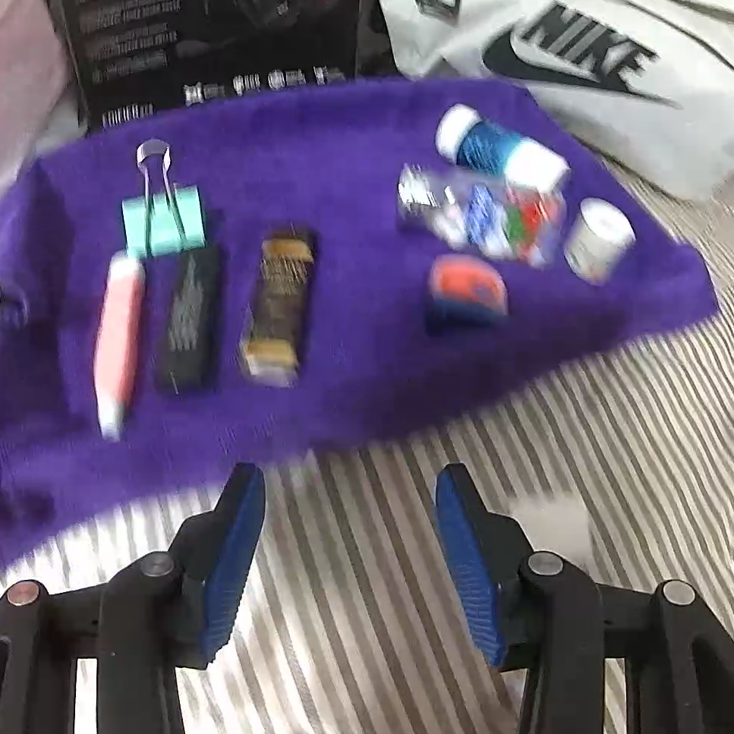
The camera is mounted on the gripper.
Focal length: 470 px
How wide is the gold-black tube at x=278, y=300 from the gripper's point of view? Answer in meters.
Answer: 0.024 meters.
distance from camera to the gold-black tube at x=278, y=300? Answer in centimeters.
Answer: 19.3 centimeters.
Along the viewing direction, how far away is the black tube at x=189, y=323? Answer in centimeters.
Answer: 18.3 centimeters.
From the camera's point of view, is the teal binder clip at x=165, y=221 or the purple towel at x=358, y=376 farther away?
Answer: The teal binder clip.
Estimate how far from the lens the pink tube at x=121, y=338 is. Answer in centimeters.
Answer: 17.8 centimeters.
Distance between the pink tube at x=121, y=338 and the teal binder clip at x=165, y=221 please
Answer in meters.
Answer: 0.070 meters.
